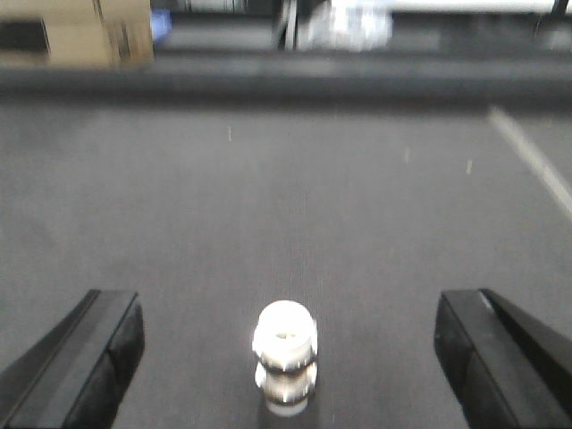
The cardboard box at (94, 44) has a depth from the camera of 84.6 centimetres.
